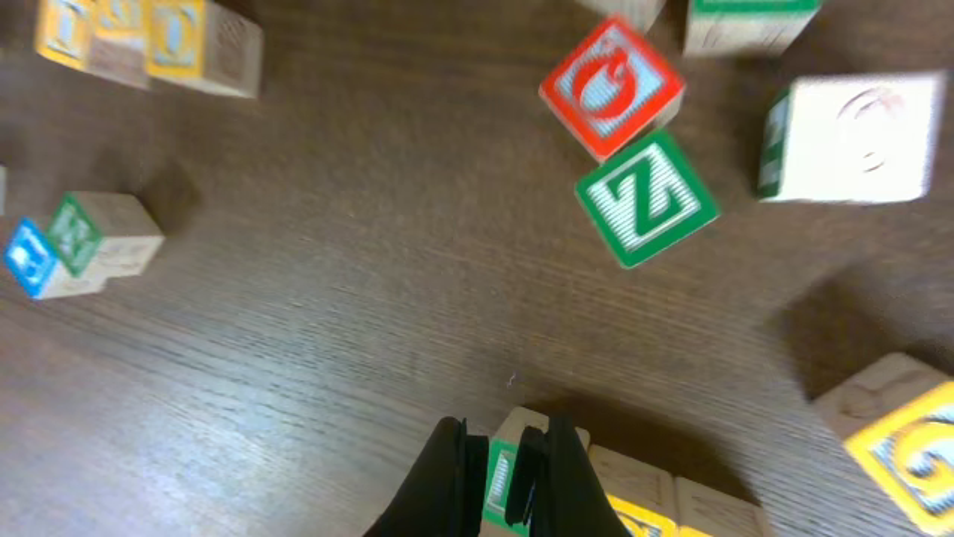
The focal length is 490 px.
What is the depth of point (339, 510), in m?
0.222
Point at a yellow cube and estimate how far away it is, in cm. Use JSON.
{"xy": [206, 42], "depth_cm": 18.9}
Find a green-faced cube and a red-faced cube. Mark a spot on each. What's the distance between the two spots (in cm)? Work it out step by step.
Green-faced cube: pixel (647, 202), depth ≈ 13.7 cm
Red-faced cube: pixel (611, 91), depth ≈ 13.8 cm
Offset in the image plane ≈ 3.3 cm
Depth offset = 13.8 - 13.7 = 0.1 cm
Total distance = sqrt(offset in the image plane^2 + depth offset^2) = sqrt(3.3^2 + 0.1^2) = 3.3 cm
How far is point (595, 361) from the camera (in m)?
0.177
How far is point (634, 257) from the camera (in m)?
0.140
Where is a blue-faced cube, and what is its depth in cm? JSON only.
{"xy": [32, 260], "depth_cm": 23.4}
